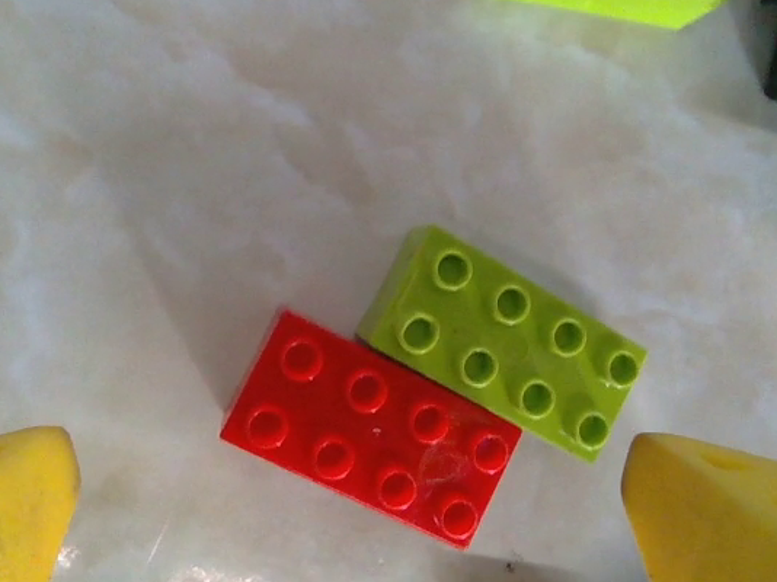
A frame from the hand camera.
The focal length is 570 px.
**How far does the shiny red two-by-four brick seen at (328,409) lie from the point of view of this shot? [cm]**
12.5

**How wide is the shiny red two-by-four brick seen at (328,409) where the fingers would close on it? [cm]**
3.0

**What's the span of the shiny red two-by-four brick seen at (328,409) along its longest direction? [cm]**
6.1

